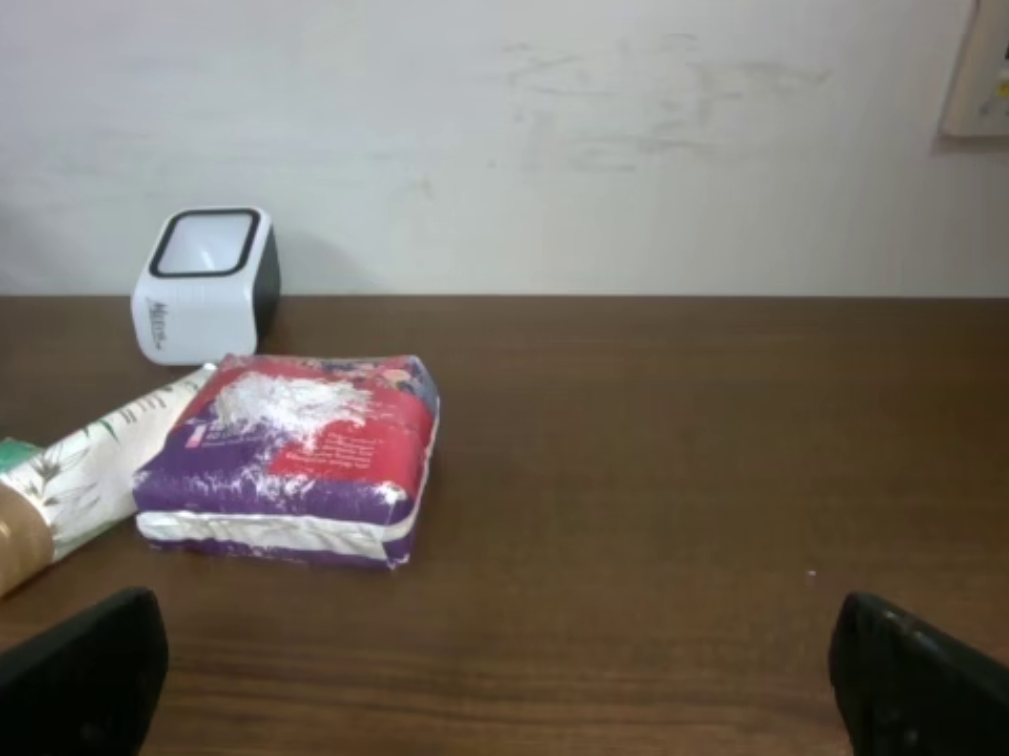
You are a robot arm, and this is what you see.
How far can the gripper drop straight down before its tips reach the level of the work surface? 172 mm
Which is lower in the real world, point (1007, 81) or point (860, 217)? point (860, 217)
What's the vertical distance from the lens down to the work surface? 249 mm
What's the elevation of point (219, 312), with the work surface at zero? 44 mm
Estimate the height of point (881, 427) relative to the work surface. 0 mm
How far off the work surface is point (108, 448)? 44 mm
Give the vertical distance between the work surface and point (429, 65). 196 mm
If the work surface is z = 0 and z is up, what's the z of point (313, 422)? 62 mm
